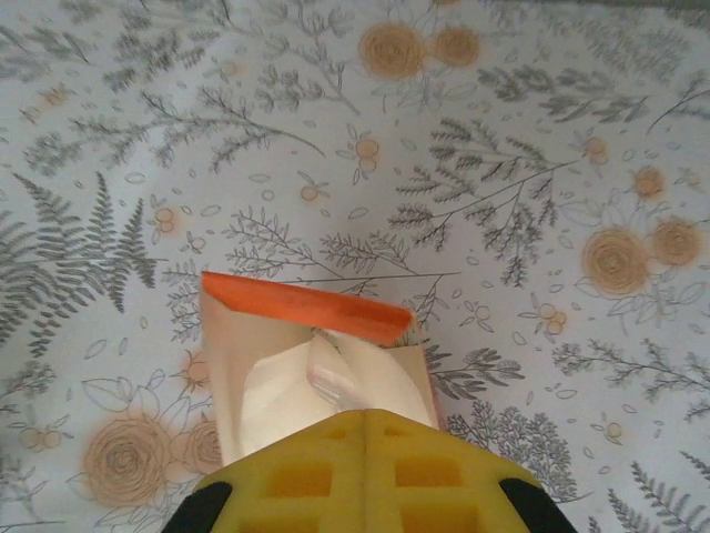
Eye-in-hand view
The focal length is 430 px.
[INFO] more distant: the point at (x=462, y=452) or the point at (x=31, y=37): point at (x=31, y=37)
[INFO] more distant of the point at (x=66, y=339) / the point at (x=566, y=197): point at (x=566, y=197)
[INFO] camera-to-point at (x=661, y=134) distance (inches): 10.5
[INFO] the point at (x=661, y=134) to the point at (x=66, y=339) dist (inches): 14.2
